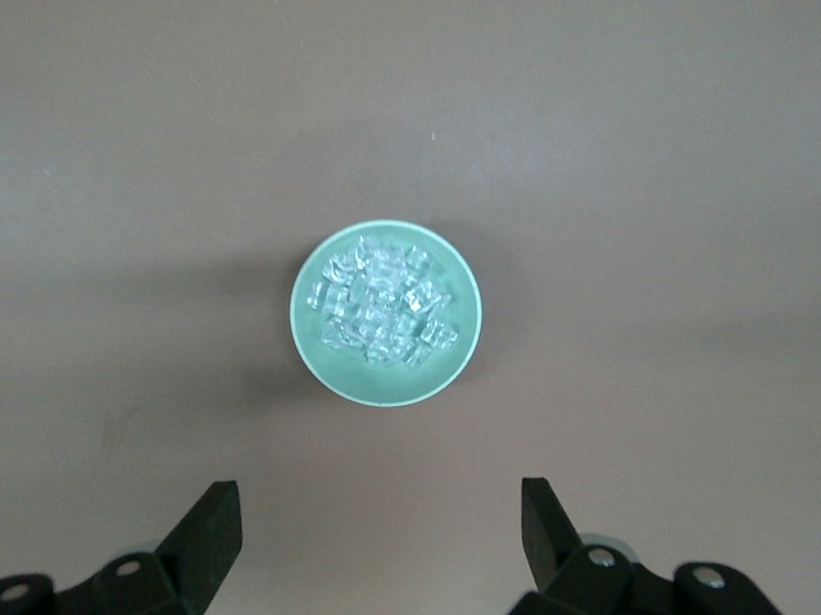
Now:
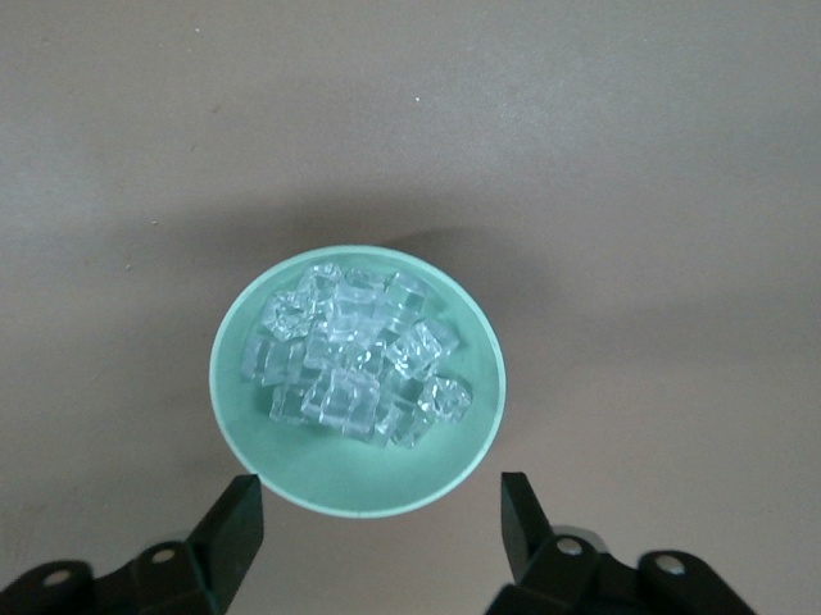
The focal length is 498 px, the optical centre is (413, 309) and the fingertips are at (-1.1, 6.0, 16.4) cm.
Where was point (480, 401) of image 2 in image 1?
[462, 337]
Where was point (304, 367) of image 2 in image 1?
[347, 305]
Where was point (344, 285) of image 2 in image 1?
[380, 250]
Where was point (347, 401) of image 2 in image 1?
[375, 331]
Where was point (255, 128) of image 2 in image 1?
[326, 147]
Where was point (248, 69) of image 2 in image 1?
[325, 109]
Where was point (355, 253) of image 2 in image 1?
[392, 227]
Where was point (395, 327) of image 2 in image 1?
[410, 283]
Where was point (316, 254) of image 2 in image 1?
[364, 225]
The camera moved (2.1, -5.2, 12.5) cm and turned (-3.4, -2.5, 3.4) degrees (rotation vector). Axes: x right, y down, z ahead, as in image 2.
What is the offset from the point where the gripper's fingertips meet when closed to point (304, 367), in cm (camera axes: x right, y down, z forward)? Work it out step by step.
Same point in image 1: (347, 305)
Lens distortion: small
Without the rotation = (347, 305) rotated by (3.4, 2.5, -3.4) degrees = (368, 279)
Parallax in y = 279 - 367 = -88 px
Pixels from centre = 279 - 309 = -30 px
Depth = (focal length * move down - pixels from centre * move ahead) / parallax = (498 * (-5.2) - (-30) * 12.5) / (-88) = (-2589.6 - (-375)) / (-88) = -2214.6 / (-88) = 25.2 cm
Right of the camera = (x - centre x) * depth / focal length = (304 - 413) * 25.2 / 498 = -5.5 cm
Down from the camera = (y - centre y) * depth / focal length = (367 - 309) * 25.2 / 498 = 2.9 cm
Offset = (right, down, depth) - fingertips = (-5.5, 2.9, 25.2) - (-1.1, 6.0, 16.4) = (-4.4, -3.1, 8.8) cm
Would closing now pinch that exact spot? no
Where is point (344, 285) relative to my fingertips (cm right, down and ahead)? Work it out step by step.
Same point in image 1: (380, 250)
Lens distortion: small
Without the rotation = (380, 250) rotated by (3.4, 2.5, -3.4) degrees = (397, 221)
Parallax in y = 221 - 285 = -64 px
Pixels from centre = 221 - 309 = -88 px
Depth = (focal length * move down - pixels from centre * move ahead) / parallax = (498 * (-5.2) - (-88) * 12.5) / (-64) = (-2589.6 - (-1100)) / (-64) = -1489.6 / (-64) = 23.3 cm
Right of the camera = (x - centre x) * depth / focal length = (344 - 413) * 23.3 / 498 = -3.2 cm
Down from the camera = (y - centre y) * depth / focal length = (285 - 309) * 23.3 / 498 = -1.1 cm
Offset = (right, down, depth) - fingertips = (-3.2, -1.1, 23.3) - (-1.1, 6.0, 16.4) = (-2.1, -7.1, 6.9) cm
Would closing now pinch that exact spot? no
